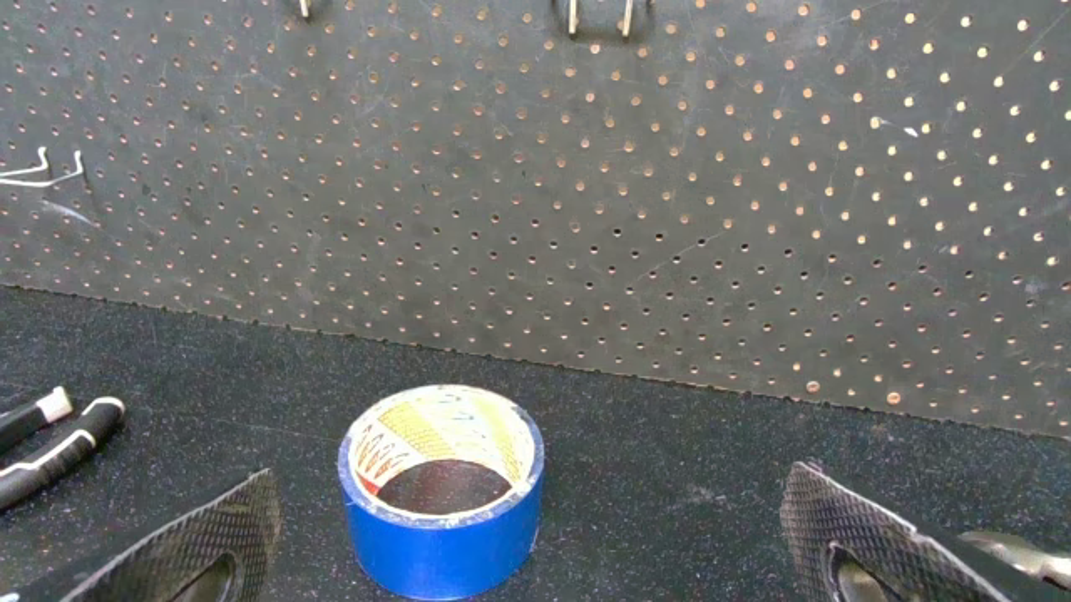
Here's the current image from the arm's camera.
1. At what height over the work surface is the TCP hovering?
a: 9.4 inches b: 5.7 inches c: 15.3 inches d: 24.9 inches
b
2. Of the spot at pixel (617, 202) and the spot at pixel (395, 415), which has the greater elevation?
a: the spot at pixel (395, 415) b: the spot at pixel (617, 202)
b
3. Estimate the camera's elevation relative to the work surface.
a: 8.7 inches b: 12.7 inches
a
